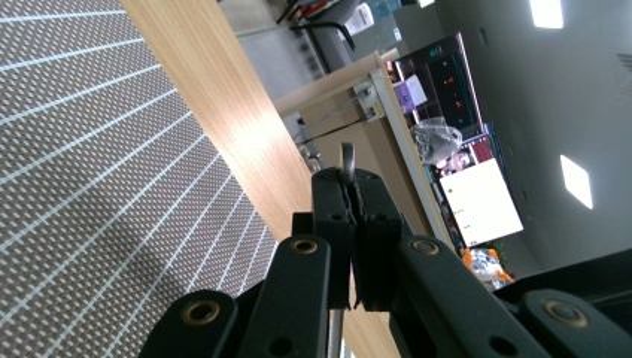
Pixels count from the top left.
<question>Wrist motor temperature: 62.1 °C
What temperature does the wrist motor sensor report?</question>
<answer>62.1 °C</answer>
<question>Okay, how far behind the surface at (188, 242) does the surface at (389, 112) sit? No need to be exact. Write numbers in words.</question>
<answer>one hundred twenty-eight centimetres</answer>
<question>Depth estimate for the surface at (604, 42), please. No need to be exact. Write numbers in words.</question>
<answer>two hundred eighty-one centimetres</answer>
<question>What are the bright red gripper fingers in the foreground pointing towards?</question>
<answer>The gripper fingers are black, not red.</answer>
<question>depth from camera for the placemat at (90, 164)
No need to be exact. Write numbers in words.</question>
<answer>eleven centimetres</answer>
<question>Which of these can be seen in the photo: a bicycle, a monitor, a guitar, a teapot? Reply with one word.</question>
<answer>Monitor</answer>
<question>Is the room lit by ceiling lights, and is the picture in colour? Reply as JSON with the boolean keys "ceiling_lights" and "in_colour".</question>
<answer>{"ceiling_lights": true, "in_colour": true}</answer>
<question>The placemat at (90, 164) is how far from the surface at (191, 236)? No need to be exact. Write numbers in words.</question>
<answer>five centimetres</answer>
